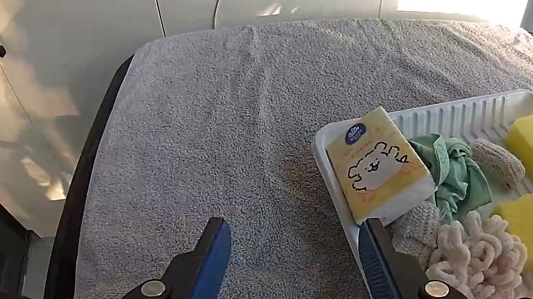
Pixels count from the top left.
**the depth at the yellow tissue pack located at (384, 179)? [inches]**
7.4 in

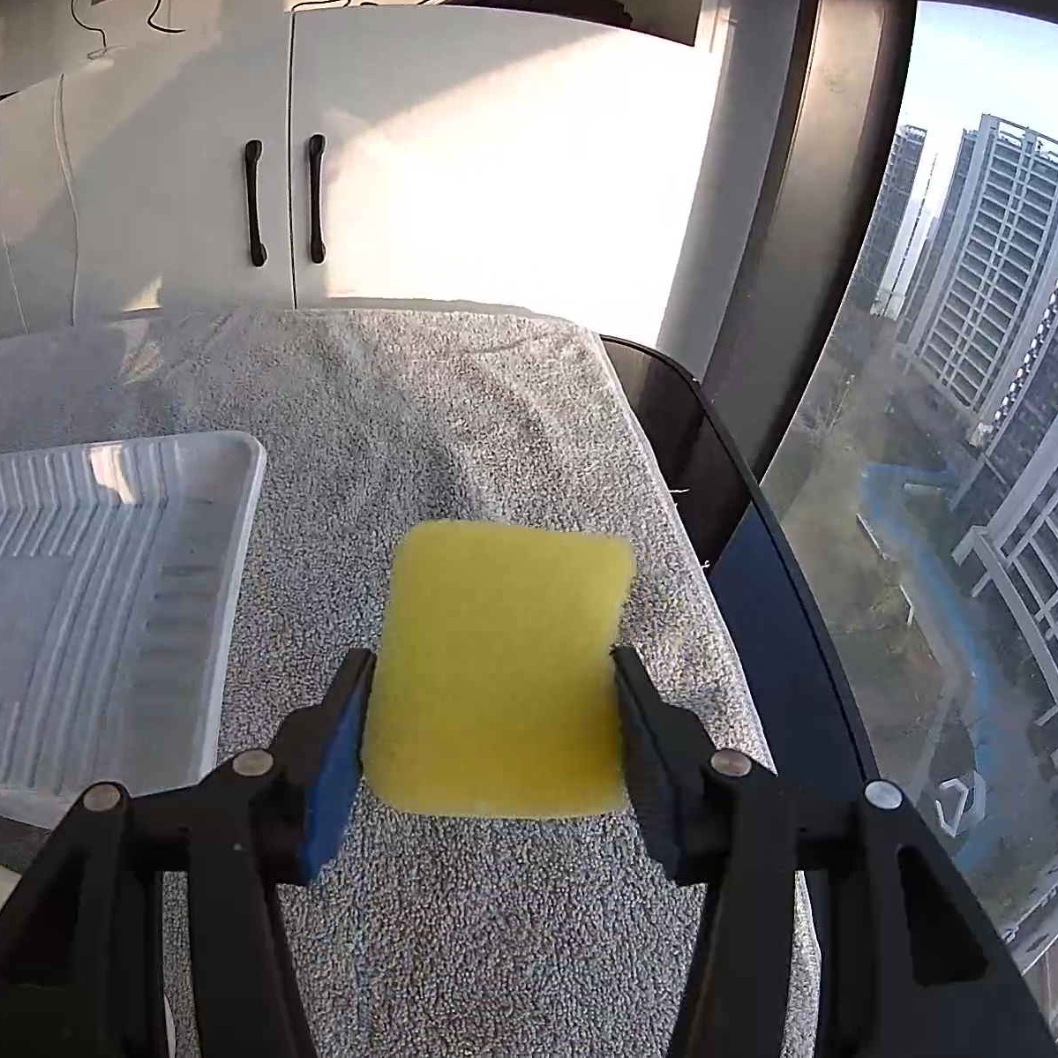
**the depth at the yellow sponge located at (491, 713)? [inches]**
4.0 in

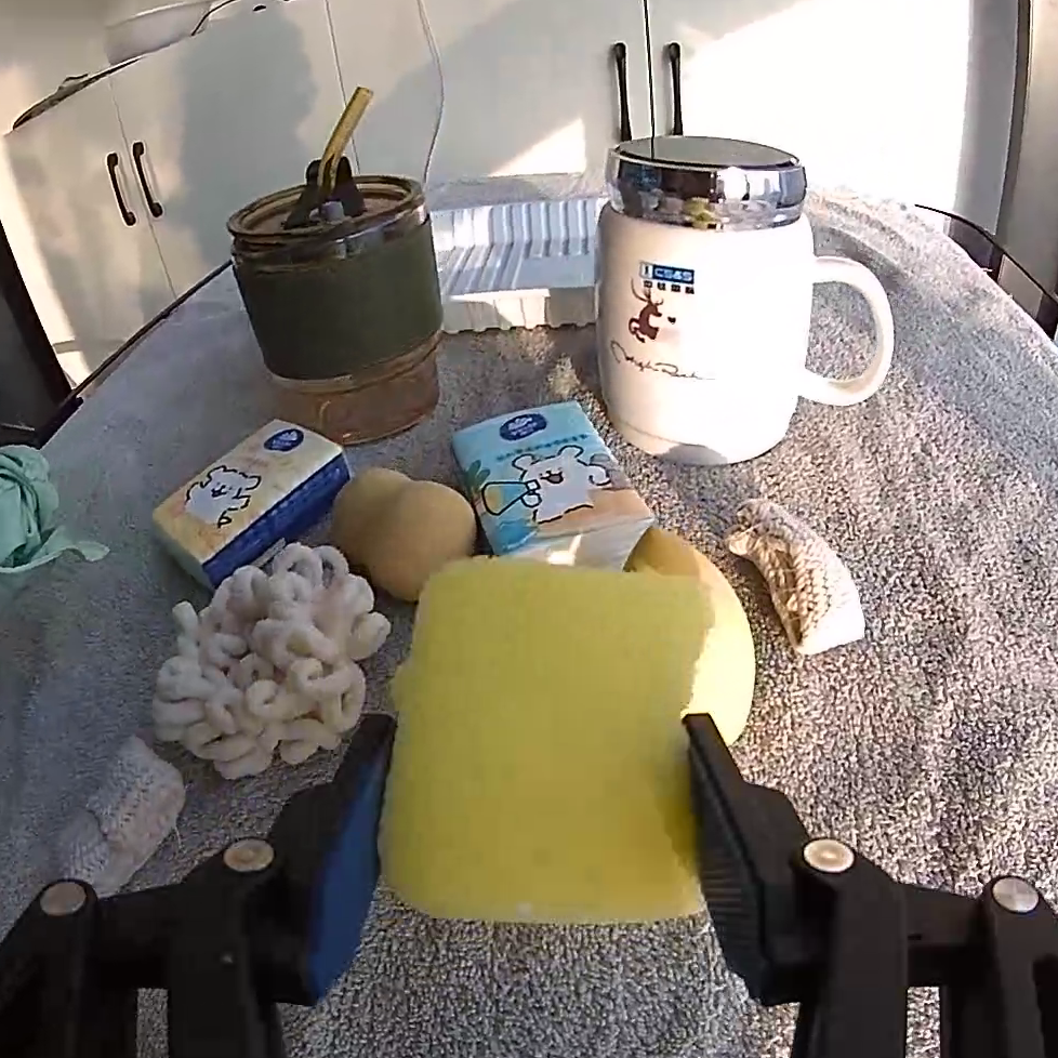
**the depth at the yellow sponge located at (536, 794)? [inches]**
4.0 in

